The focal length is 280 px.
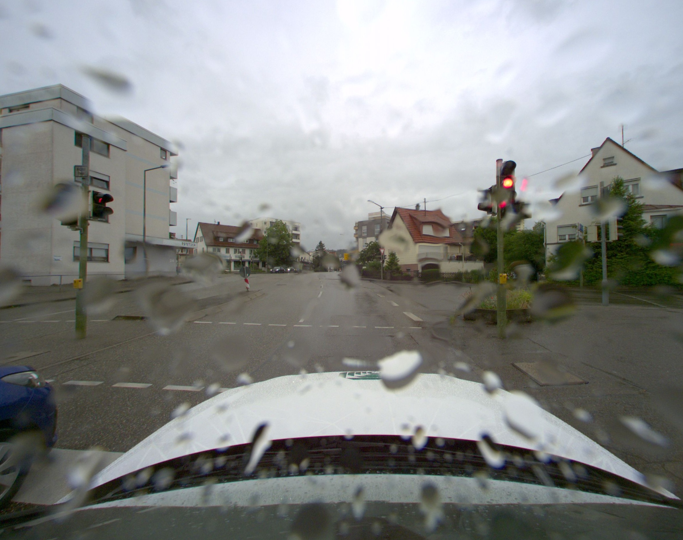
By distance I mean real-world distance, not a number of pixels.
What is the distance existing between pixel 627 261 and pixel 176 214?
41726 mm

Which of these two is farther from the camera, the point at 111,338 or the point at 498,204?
the point at 111,338

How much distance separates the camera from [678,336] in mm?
4696

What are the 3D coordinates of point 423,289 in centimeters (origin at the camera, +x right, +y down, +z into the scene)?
(526, 124, 1726)

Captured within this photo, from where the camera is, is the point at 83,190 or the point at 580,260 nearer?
the point at 83,190

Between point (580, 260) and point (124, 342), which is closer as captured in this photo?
point (124, 342)

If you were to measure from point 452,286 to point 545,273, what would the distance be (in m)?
7.22

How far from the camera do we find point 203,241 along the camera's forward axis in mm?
72147

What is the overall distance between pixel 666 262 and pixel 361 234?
51671mm

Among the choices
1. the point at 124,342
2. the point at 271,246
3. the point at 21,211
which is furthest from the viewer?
the point at 271,246

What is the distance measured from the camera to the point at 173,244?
31.3 metres

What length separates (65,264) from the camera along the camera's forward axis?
2197 cm

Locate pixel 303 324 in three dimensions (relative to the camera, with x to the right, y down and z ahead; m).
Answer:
(-0.98, 1.42, 7.44)

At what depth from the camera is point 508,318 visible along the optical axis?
642 centimetres

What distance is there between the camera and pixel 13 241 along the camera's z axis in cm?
2231

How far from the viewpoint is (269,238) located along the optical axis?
239ft

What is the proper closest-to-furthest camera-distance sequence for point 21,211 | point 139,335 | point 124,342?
point 124,342
point 139,335
point 21,211

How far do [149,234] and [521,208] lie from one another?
34.6 m

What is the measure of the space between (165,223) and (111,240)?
7.71m

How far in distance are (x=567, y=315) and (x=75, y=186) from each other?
38.9 feet

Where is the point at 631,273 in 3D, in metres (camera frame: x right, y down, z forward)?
(18.68, 0.24, 16.73)

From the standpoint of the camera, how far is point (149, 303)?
11.6 m

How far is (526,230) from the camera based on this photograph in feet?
91.6
